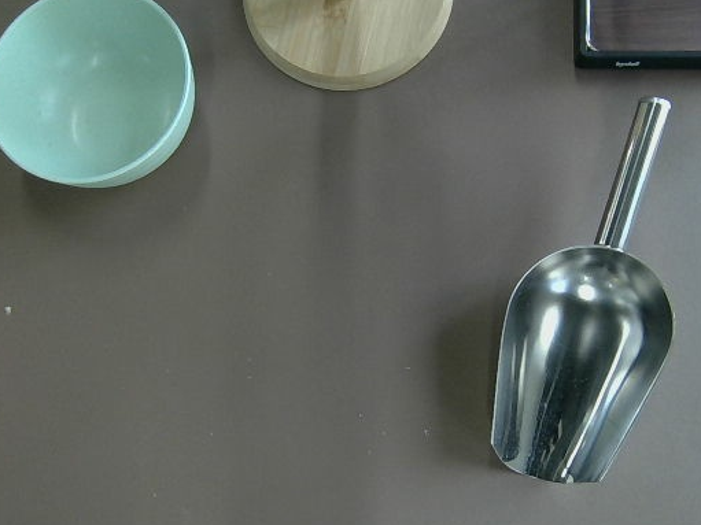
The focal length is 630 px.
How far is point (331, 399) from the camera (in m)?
0.416
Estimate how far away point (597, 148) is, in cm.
43.1
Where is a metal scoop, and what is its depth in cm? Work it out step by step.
Location: (589, 315)
Opposite edges: (538, 477), (663, 101)
Apparent size = √((663 - 538)² + (477 - 101)²) = 396 px
Physical size ≈ 23.6 cm
Distance = focal length · physical size / apparent size = 630 · 23.6 / 396 = 37.5 cm
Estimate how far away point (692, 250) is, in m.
0.417
